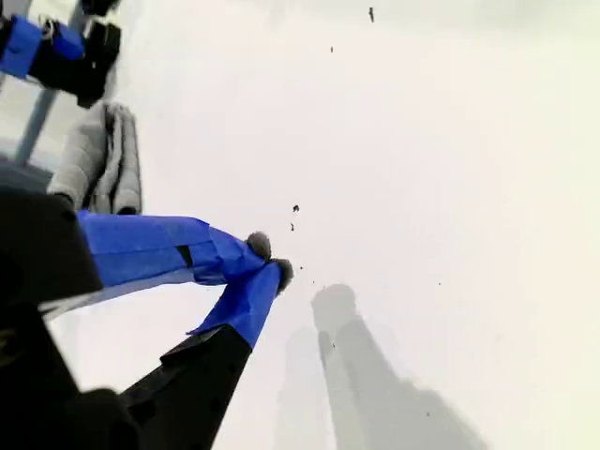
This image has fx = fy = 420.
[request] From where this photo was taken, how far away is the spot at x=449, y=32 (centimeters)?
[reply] Its depth is about 15.0 cm.
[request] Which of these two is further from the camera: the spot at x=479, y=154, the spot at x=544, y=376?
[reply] The spot at x=479, y=154, by depth.
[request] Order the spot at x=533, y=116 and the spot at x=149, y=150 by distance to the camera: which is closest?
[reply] The spot at x=533, y=116, I think.
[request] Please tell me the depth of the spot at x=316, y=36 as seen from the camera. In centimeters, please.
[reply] Roughly 21.5 cm.
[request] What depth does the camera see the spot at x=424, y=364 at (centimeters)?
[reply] Roughly 12.5 cm.
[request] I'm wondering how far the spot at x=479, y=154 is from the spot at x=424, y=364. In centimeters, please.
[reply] I get 6.5 cm.
